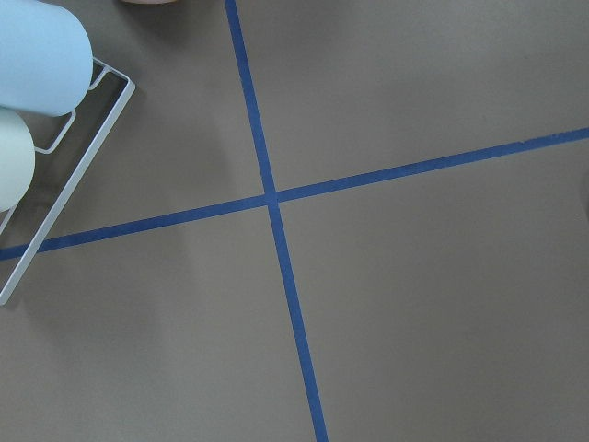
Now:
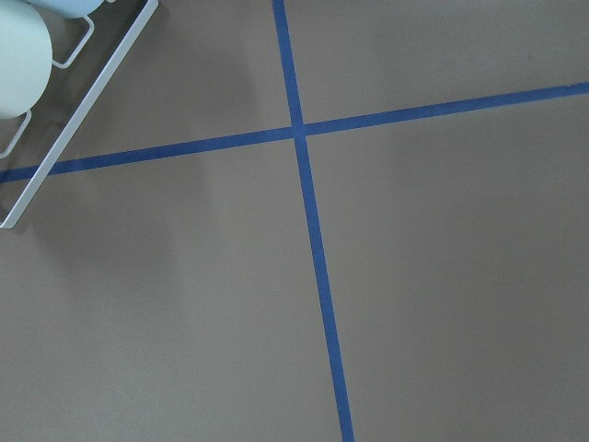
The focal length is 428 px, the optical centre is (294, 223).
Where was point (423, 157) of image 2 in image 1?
[390, 216]
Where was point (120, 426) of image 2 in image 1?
out of view
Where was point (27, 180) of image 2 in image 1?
[17, 258]
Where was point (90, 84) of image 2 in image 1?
[74, 165]
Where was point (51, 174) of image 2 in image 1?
[39, 252]
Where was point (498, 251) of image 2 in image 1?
[466, 302]
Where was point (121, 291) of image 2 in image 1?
[110, 360]
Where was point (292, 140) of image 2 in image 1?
[265, 207]
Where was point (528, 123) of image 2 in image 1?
[487, 179]
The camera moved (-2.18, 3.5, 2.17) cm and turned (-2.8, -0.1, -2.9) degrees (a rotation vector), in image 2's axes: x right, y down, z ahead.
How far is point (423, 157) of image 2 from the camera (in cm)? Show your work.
In image 1: (390, 216)
Lens distortion: small
With the camera's turn undone = (390, 216) rotated by (2.8, 0.1, 2.9) degrees = (392, 200)
Disparity in y = 200 - 157 = 43 px
Pixels from centre = 200 - 223 = -23 px
Depth = (focal length · move down - pixels from centre · move ahead) / disparity = (428 · 3.5 - (-23) · 2.17) / 43 = (1498 - (-49.91)) / 43 = 1547.91 / 43 = 36.0 cm
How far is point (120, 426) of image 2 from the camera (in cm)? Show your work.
In image 1: out of view, so can't triangulate
Depth by eye ≈ 34.8 cm
